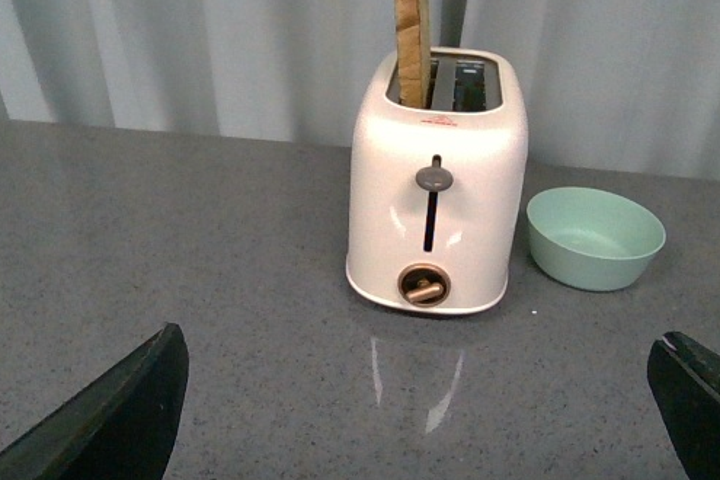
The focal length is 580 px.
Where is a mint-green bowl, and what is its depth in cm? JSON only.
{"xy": [597, 239], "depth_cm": 56.5}
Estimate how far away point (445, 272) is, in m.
0.422
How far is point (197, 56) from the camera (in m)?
0.726
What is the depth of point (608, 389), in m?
0.407
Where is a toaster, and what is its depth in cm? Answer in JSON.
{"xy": [438, 170], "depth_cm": 36.8}
